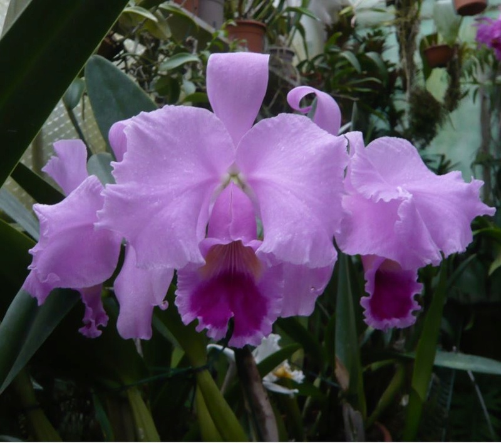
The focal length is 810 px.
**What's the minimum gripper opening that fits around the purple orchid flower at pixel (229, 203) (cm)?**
Roughly 16.1 centimetres.

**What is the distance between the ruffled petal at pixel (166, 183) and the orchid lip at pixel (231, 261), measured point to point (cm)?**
Roughly 7.1 centimetres.

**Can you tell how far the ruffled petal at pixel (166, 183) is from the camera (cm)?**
Roughly 50.7 centimetres.

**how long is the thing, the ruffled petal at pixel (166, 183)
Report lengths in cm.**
Roughly 10.2 centimetres.

